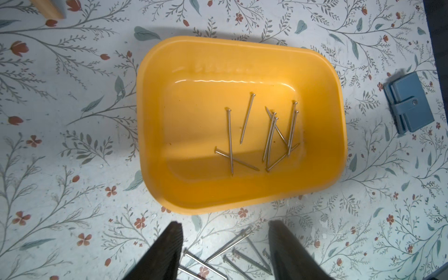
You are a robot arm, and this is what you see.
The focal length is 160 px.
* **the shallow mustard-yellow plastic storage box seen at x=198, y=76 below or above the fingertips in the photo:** Above.
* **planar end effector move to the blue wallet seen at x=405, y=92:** 36.4 centimetres right, 2.5 centimetres up.
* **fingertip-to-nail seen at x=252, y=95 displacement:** 4.4 centimetres right, 3.6 centimetres up, 17.8 centimetres forward.
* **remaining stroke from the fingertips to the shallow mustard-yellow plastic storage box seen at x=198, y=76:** 16.6 centimetres.
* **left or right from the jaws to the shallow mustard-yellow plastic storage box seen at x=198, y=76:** Left.
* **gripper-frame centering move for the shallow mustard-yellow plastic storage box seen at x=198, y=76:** 3.4 centimetres left, 6.3 centimetres up.
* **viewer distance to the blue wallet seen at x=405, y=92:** 31.4 centimetres.
